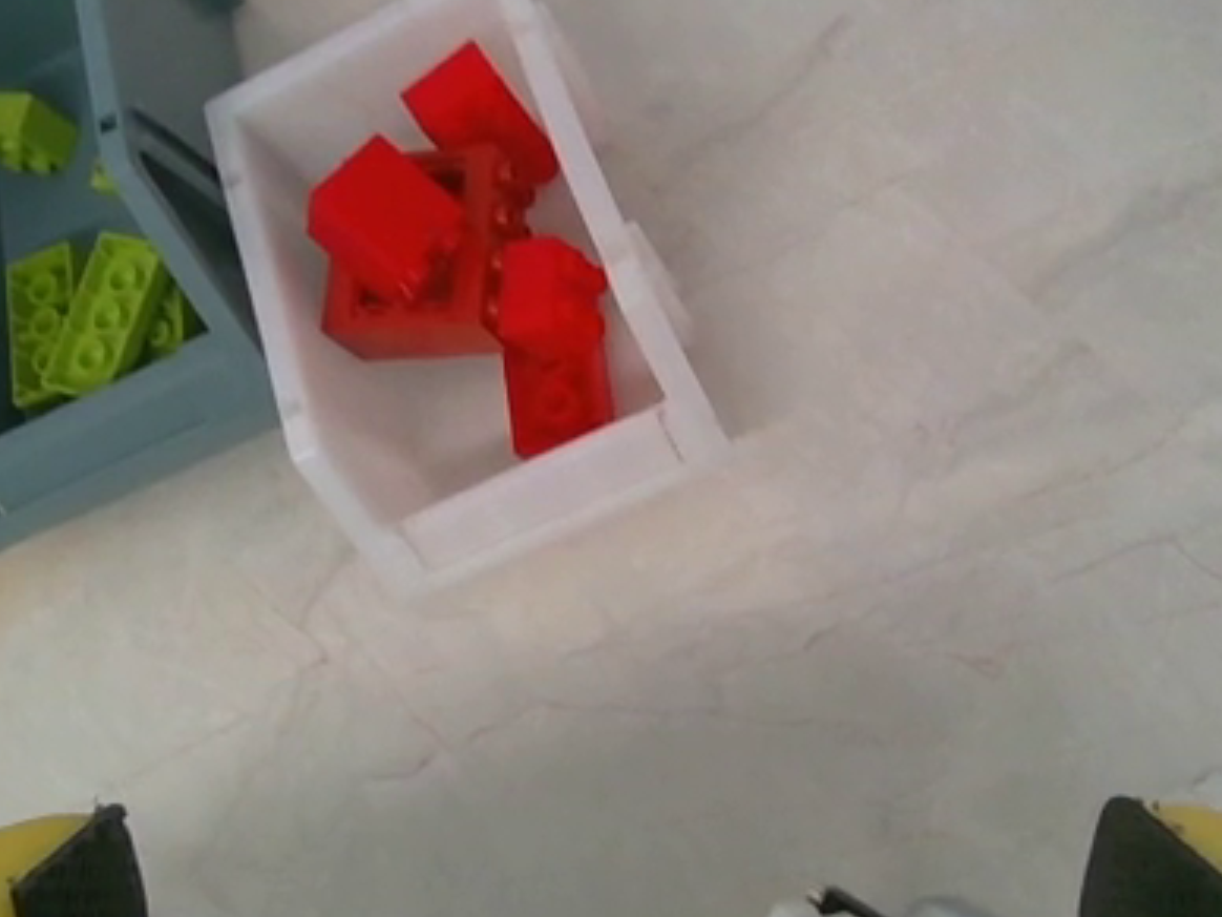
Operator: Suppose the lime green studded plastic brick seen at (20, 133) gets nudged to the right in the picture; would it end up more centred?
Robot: yes
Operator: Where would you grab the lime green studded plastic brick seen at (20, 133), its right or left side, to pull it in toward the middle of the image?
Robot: right
